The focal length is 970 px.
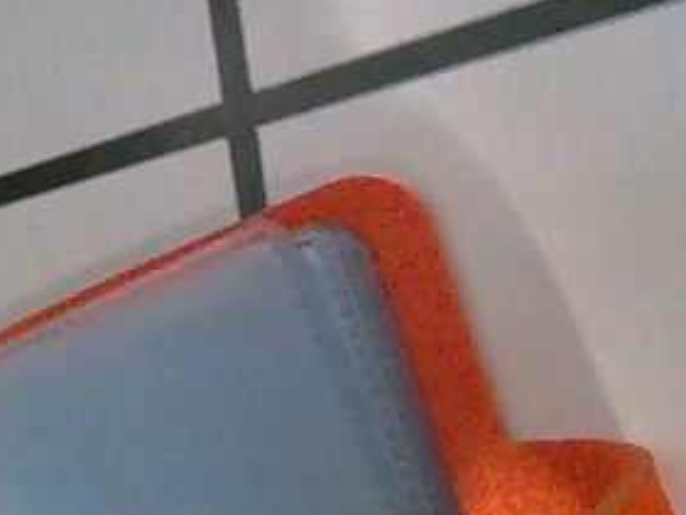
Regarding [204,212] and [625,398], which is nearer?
[625,398]

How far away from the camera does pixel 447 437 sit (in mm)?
94

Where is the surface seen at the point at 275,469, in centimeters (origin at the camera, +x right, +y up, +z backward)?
(-0.7, -2.1, -9.6)

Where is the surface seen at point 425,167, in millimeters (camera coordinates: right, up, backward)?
(8, 9, -98)

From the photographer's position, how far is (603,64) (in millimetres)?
91

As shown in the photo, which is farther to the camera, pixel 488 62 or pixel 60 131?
pixel 60 131

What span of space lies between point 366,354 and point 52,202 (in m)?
0.049

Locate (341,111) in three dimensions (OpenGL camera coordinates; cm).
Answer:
(0.0, 1.5, -10.3)

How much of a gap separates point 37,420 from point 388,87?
54 mm

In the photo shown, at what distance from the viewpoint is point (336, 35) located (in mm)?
104

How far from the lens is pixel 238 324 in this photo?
99mm

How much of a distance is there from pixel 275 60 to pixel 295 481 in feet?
0.148

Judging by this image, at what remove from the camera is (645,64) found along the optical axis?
8.9 cm

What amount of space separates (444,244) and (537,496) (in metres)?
0.026

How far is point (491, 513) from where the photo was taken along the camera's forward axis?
9.2 cm

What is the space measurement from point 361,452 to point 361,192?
0.087 feet

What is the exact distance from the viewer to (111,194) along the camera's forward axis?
0.117 meters

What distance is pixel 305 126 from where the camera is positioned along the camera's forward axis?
105 millimetres

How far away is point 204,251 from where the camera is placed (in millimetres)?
104

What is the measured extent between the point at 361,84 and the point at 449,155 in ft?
0.041
